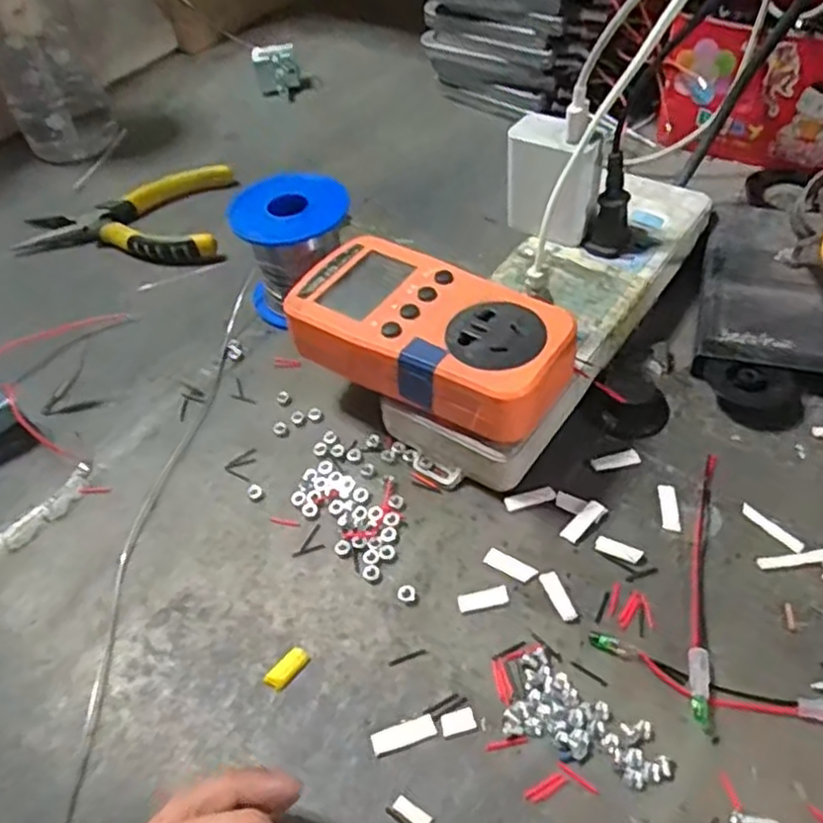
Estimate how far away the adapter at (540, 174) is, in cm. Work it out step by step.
Edge pixels: (556, 117), (556, 244)
True size ≈ 6.7 cm
Size in pixels = 244 − 117 = 127 px
Focal length ≈ 720 px
Distance from the camera = focal length × true size / size in pixels = 720 × 6.7 / 127 = 38.0 cm
